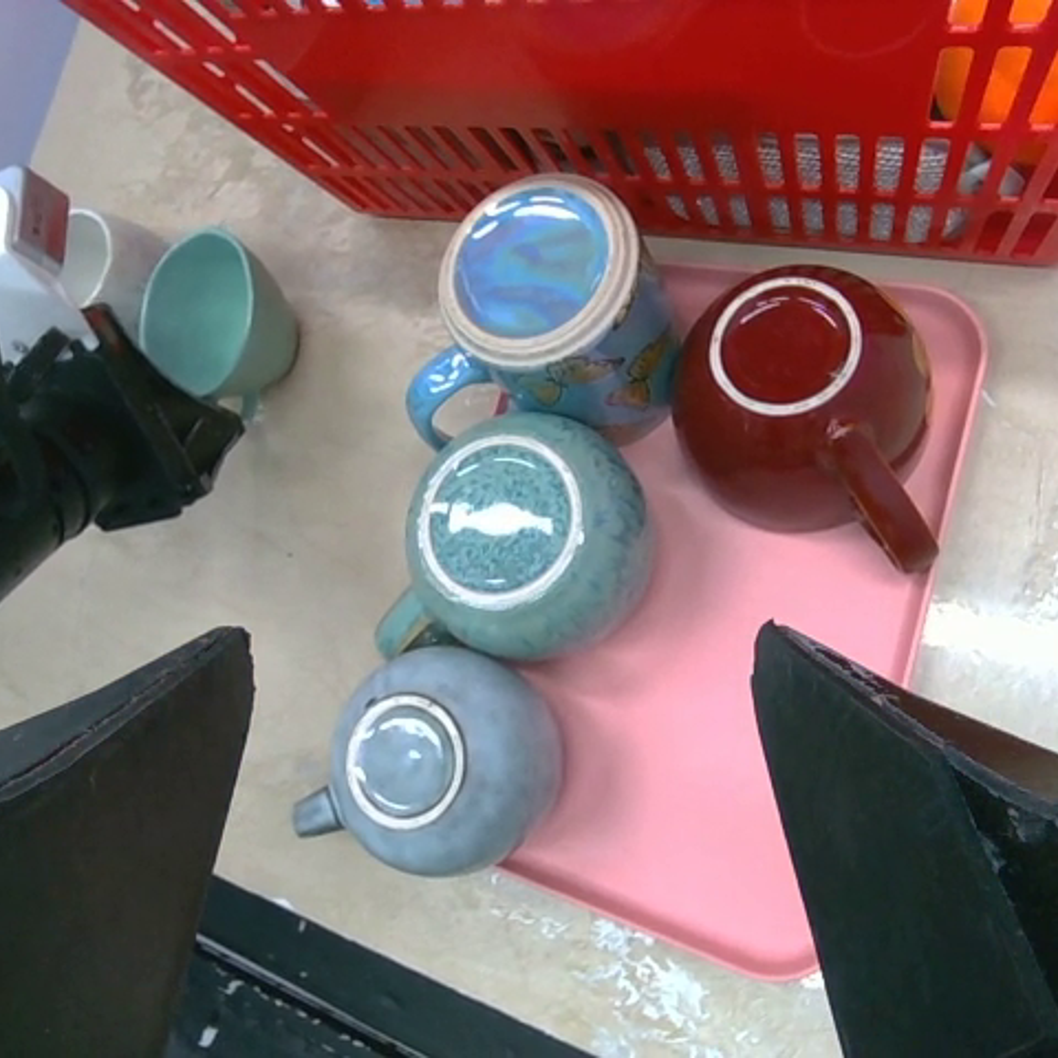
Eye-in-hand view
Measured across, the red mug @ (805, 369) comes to 9.8 centimetres.
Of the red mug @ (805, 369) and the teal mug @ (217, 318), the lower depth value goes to the red mug.
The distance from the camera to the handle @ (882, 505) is 32.7 centimetres.
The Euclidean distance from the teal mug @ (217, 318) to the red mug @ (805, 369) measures 34.5 centimetres.
